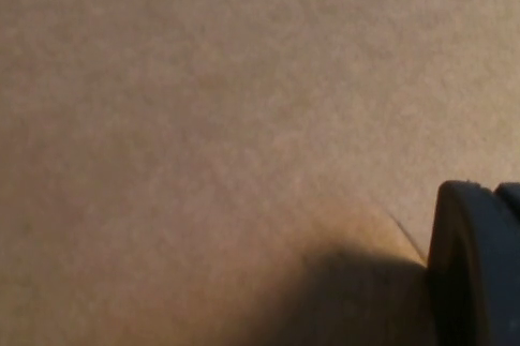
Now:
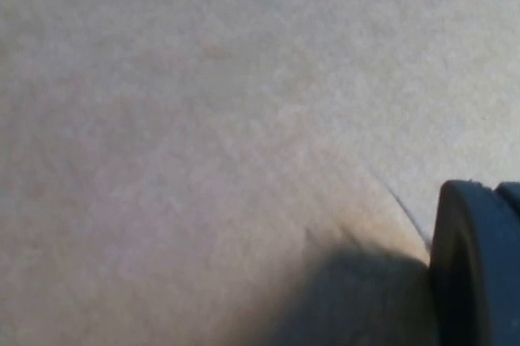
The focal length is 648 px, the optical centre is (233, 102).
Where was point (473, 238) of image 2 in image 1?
on the gripper
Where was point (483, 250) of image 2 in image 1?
on the gripper
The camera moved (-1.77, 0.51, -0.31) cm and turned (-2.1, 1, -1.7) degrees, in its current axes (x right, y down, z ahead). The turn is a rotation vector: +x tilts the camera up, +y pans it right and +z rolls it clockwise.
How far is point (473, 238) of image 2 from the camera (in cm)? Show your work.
In image 1: it moves with the camera, so can't triangulate
Estimated depth ≈ 8.7 cm
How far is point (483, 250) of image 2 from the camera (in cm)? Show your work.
In image 1: it moves with the camera, so can't triangulate
Estimated depth ≈ 8.0 cm
